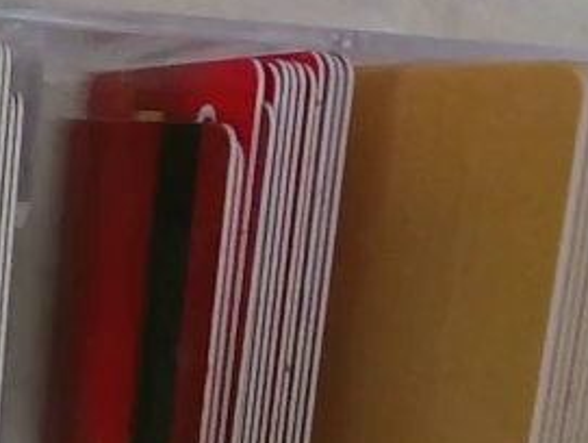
depth reading for the spot at pixel 53,18 = 149 mm
sensor-to-spot at pixel 265,250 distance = 88 mm
sensor-to-spot at pixel 291,255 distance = 89 mm
range to the spot at pixel 133,292 = 93 mm
the spot at pixel 139,266 distance to camera = 92 mm
depth to the spot at pixel 74,111 = 99 mm
